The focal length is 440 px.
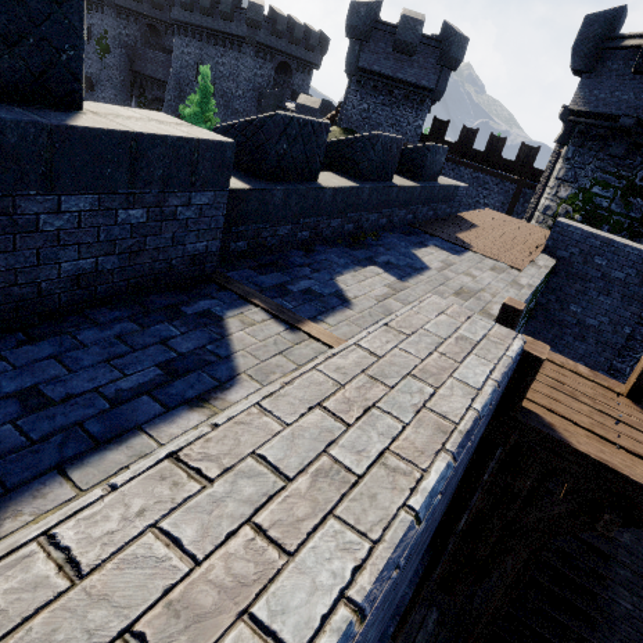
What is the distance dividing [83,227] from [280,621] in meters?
3.72

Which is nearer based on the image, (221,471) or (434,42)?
(221,471)

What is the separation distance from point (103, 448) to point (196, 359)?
1.23m

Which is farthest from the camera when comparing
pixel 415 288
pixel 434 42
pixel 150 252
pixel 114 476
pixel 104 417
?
pixel 434 42

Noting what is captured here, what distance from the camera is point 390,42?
24.3 meters

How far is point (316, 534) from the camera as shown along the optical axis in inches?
64.1

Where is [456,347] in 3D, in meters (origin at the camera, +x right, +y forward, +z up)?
(1.01, 3.21, -0.18)

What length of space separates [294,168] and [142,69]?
54.4 m

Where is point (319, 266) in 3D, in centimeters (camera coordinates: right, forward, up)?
(-1, 700, 88)

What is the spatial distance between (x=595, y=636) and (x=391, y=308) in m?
7.05

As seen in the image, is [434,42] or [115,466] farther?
[434,42]

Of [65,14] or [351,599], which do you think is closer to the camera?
[351,599]

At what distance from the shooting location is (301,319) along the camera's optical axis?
521cm

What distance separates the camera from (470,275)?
867cm

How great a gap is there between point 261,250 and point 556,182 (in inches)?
618

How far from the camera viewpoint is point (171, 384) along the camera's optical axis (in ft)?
12.3

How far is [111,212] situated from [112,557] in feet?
11.4

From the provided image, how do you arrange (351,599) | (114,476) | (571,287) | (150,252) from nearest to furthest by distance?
(351,599)
(114,476)
(150,252)
(571,287)

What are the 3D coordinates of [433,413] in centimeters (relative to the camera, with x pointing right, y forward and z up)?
(62, 242, -50)

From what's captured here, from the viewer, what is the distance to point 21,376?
3.48 metres

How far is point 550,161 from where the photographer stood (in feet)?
62.5

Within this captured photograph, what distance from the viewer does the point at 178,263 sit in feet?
16.7

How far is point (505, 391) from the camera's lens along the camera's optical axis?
12.3 ft
